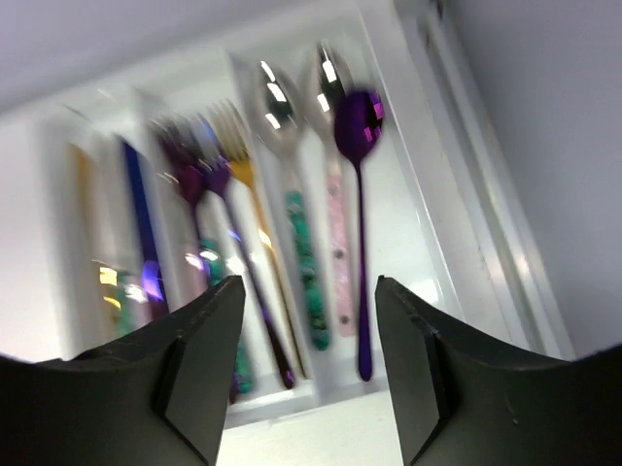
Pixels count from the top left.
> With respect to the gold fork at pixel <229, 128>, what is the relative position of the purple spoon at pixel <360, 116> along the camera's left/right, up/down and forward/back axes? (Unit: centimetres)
10.2 cm to the right, 0.3 cm up and 2.3 cm back.
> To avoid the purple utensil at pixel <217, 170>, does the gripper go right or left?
Right.
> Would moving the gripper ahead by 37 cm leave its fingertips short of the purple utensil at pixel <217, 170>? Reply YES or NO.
NO.
